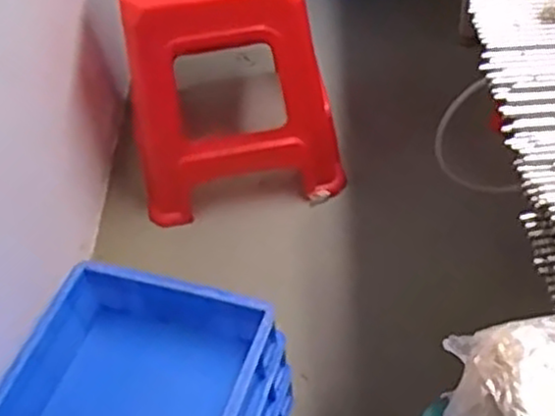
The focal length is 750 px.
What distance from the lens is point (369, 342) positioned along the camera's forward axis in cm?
164.2

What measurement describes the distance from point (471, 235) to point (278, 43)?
610 mm

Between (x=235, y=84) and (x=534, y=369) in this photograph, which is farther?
(x=235, y=84)

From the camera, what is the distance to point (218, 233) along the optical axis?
5.019 ft

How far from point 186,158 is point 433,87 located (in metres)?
0.51

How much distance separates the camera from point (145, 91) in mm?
1324

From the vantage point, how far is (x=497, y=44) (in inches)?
27.30

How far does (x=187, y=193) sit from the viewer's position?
147.7 centimetres

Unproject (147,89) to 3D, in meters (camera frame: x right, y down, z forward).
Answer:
(-0.220, -0.203, 1.322)

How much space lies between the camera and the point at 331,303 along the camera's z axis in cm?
163.1

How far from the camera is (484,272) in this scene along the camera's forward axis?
5.284ft

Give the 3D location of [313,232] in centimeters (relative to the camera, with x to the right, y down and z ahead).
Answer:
(7.6, 5.0, 155.5)

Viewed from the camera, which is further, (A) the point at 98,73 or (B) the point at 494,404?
(A) the point at 98,73

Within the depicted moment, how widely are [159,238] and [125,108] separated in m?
0.35

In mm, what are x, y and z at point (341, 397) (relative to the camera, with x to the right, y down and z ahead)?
(142, 420, 1653)

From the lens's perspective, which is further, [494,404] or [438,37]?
[438,37]

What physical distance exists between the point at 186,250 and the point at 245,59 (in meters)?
0.52

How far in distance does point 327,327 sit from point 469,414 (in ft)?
3.88

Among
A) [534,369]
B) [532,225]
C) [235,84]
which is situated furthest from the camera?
[235,84]

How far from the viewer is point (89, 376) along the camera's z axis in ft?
3.61

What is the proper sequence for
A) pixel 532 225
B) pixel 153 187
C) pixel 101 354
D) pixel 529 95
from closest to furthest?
pixel 532 225 → pixel 529 95 → pixel 101 354 → pixel 153 187

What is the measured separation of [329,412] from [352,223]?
426 mm

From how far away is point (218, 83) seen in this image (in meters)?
1.77
